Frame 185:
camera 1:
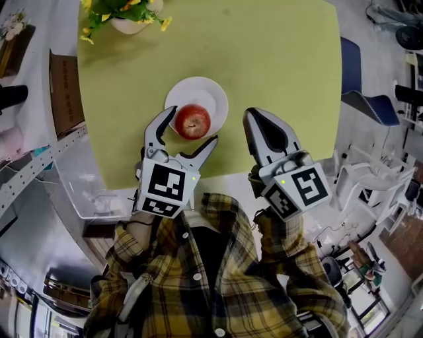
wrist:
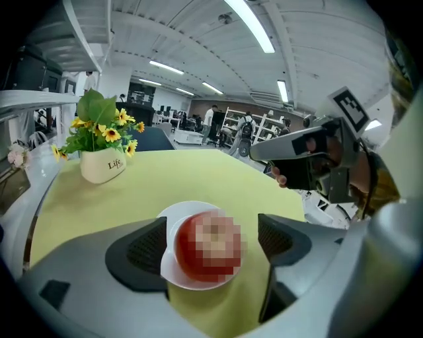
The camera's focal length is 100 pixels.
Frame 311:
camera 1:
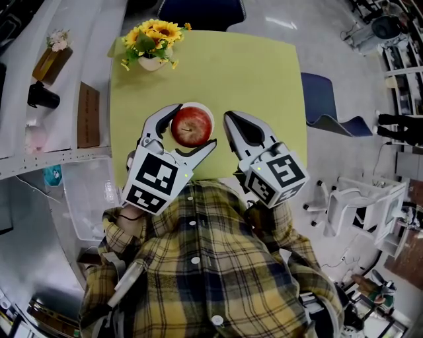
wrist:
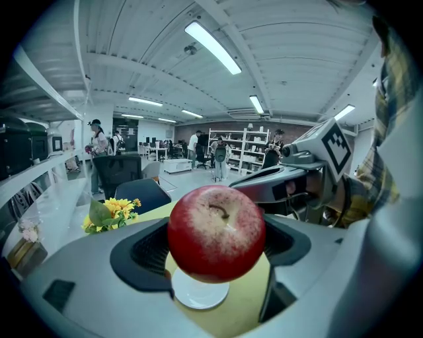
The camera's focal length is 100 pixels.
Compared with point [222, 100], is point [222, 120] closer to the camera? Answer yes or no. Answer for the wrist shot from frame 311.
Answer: No
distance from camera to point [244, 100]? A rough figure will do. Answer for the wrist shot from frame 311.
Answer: 304 cm
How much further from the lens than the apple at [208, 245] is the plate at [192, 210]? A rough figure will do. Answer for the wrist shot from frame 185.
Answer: 11 cm
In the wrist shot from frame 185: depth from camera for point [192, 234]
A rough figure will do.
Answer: 9 cm
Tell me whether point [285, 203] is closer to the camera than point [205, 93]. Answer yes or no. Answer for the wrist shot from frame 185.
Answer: Yes
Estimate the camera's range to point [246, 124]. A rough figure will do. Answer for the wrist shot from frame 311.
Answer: 426 cm
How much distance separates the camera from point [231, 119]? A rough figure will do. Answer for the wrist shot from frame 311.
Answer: 458 cm
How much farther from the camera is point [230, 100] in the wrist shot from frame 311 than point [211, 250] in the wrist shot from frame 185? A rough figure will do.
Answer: 314 cm
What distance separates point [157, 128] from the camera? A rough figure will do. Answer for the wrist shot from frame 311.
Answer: 520 cm
